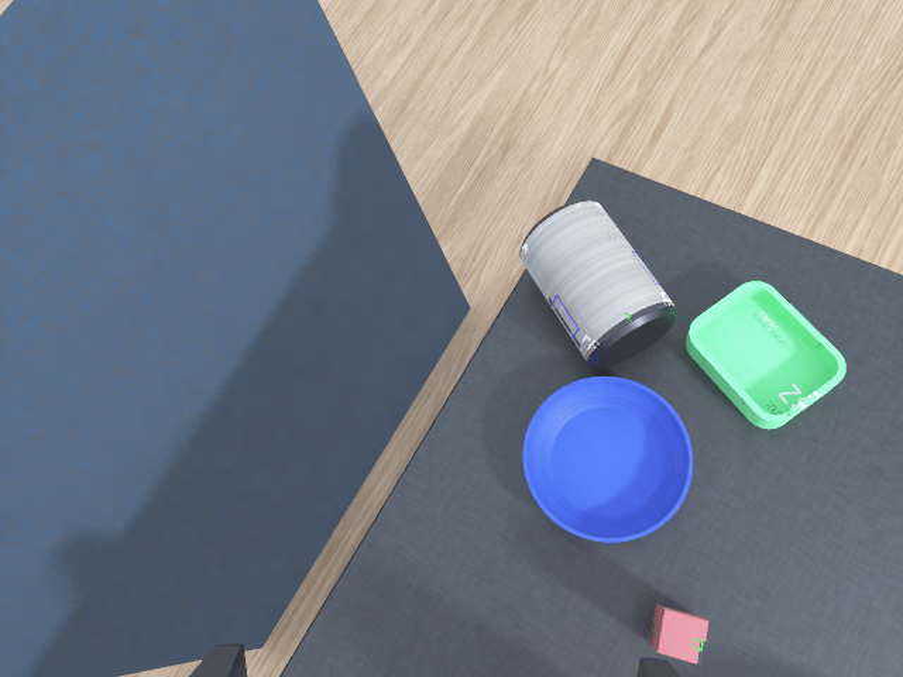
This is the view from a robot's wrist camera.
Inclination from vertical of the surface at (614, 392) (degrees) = 40
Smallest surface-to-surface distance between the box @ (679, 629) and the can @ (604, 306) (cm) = 17
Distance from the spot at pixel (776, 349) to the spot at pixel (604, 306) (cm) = 14
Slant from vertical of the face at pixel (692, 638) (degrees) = 90
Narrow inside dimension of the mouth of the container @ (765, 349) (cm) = 6
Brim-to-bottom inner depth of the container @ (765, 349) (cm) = 2
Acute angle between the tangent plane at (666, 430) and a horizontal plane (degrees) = 47
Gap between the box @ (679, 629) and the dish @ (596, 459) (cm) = 4
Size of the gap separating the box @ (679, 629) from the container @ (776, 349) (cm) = 14
